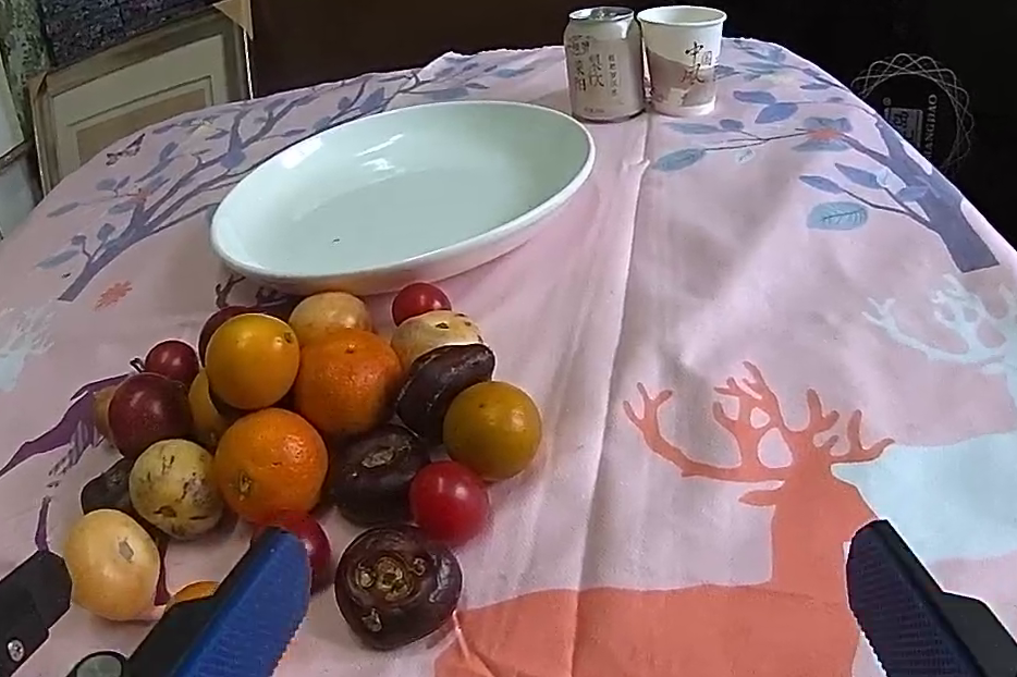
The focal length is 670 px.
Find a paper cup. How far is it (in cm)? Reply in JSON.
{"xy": [683, 38], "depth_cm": 48.8}
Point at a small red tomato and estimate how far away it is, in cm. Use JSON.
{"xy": [446, 495], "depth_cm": 22.1}
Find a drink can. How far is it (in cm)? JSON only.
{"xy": [604, 53], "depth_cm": 50.8}
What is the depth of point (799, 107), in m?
0.514
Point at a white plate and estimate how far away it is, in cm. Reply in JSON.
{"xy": [387, 200], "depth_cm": 44.7}
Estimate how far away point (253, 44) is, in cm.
119.1
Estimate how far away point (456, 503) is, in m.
0.221
